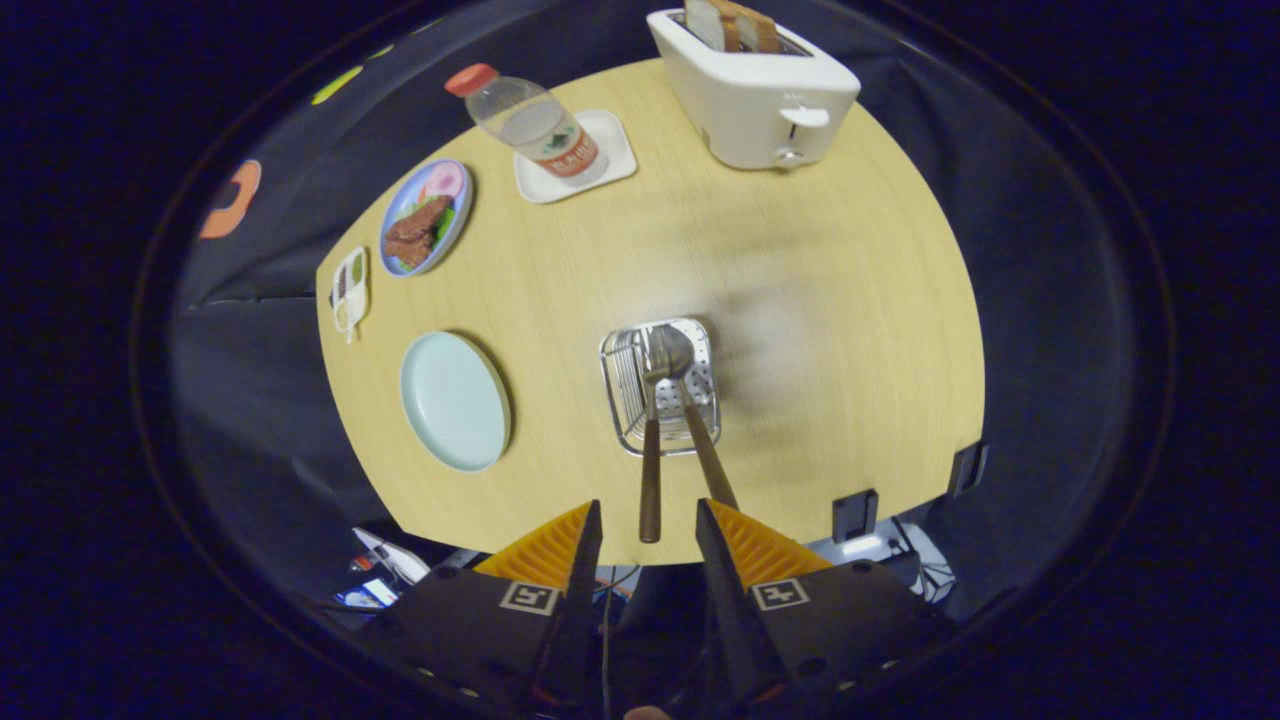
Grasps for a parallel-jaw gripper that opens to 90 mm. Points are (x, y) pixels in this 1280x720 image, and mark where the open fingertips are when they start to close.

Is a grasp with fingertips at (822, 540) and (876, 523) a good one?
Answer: Yes

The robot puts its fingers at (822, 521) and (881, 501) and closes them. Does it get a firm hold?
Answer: Yes

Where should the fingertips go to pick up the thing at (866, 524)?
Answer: [[823, 522], [879, 507]]

